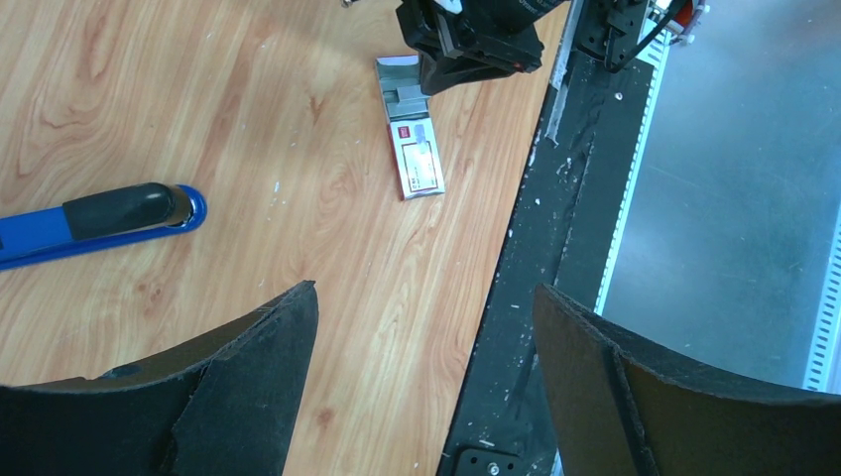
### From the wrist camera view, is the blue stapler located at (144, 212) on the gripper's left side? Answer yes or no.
Yes.

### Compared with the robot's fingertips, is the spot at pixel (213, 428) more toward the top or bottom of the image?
Bottom.

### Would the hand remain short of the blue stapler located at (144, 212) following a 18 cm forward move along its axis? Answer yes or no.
No.

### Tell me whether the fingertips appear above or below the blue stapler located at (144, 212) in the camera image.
Below.

